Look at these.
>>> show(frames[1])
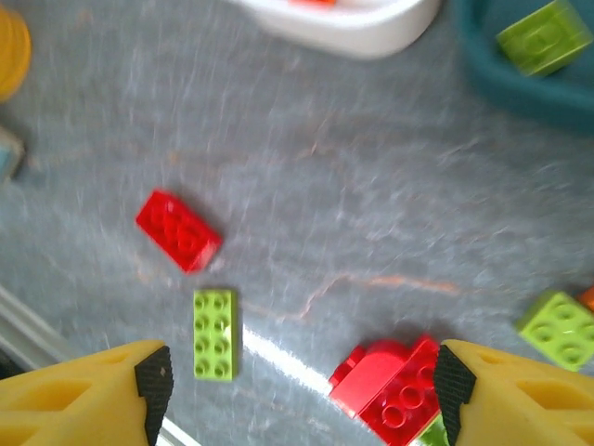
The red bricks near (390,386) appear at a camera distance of 21.4 cm.
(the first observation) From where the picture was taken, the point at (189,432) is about 27.6 cm away.
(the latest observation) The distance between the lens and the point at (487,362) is 7.7 cm.
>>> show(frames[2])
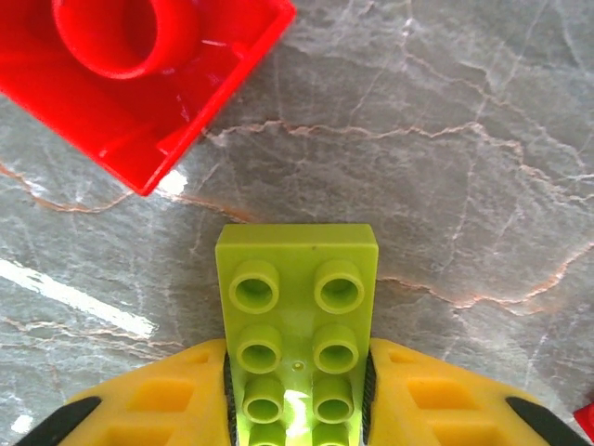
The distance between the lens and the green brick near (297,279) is 7.1 cm.
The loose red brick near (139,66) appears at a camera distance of 4.5 cm.
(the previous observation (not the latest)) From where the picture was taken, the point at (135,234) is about 30.5 cm away.
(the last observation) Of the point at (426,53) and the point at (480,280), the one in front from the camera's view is the point at (426,53).
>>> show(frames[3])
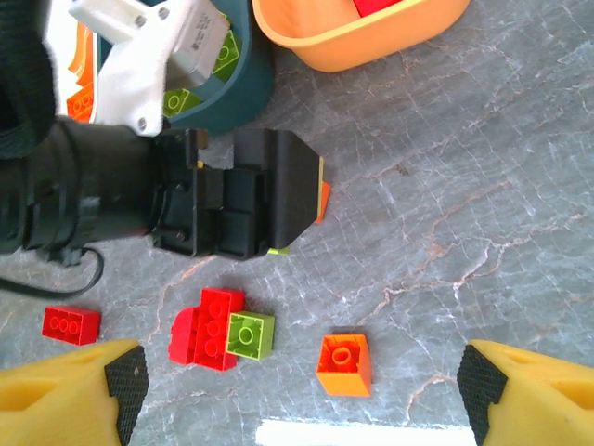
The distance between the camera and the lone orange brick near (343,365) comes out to 25.1 cm.
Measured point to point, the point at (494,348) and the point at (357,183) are 21.4 cm apart.
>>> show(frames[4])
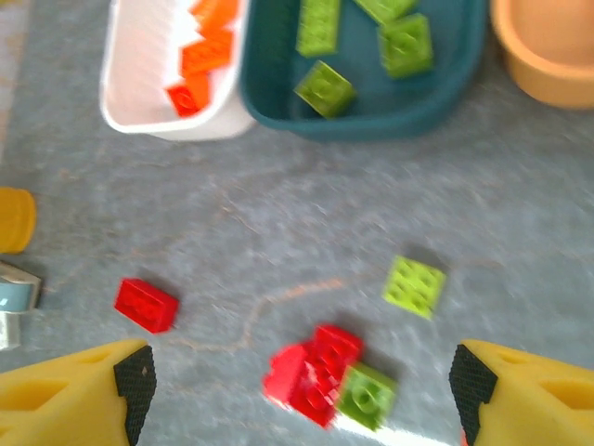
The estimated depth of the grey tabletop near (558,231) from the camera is 22.5 cm.
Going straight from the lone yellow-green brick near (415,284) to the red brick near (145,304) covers 25.2 cm.
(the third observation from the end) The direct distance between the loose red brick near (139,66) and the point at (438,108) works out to 5.1 cm.
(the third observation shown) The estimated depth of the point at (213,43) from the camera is 19.2 cm.
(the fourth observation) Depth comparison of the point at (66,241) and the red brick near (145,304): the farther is the point at (66,241).
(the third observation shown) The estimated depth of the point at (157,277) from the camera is 36.2 cm.
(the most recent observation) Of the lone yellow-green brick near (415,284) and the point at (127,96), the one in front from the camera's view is the lone yellow-green brick near (415,284).
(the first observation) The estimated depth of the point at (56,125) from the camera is 34.3 cm.
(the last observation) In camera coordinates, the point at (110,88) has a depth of 34.9 cm.
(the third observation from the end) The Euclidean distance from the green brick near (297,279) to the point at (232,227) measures 1.8 cm.
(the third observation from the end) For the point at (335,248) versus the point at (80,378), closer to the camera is the point at (335,248).
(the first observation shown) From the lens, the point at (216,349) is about 26.3 cm away.
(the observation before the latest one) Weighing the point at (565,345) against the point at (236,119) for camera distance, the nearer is the point at (565,345).
